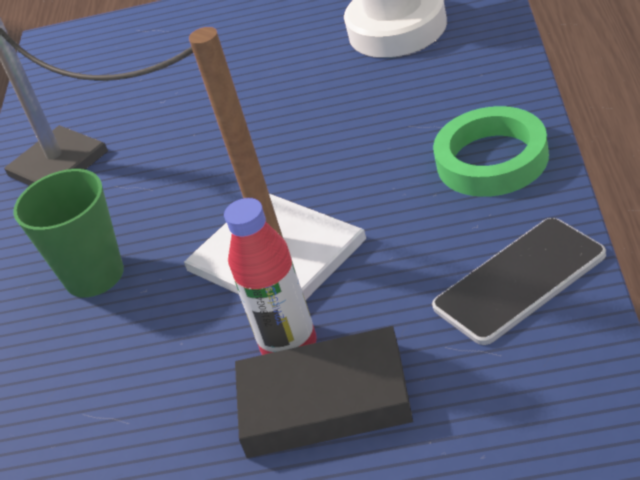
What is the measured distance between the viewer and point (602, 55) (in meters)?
2.324

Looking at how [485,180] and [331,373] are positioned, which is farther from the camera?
[485,180]

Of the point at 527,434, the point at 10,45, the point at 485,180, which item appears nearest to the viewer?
the point at 527,434

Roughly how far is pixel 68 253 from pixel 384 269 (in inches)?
11.22

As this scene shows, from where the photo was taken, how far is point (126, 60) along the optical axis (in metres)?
1.442

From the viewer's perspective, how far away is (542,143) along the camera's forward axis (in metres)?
1.114

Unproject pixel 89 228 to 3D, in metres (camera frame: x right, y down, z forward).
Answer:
(-0.206, -0.010, 1.077)

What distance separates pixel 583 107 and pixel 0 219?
1.283 meters

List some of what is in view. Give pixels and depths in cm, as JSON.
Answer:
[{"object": "phone", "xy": [518, 280], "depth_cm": 101.2}, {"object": "cup", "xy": [77, 240], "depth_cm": 107.6}]

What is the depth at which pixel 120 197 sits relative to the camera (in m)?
1.238

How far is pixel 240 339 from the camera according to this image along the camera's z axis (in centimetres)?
104.4

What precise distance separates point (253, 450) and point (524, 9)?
640 mm

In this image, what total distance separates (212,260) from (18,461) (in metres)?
0.250

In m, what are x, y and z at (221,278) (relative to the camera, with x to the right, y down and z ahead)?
(-0.089, 0.035, 1.089)

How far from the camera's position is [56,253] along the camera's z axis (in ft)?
3.558

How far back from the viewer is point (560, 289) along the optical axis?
3.278 feet

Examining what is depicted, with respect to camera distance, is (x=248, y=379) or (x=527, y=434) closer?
(x=527, y=434)

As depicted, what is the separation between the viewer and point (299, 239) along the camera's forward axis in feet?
3.618
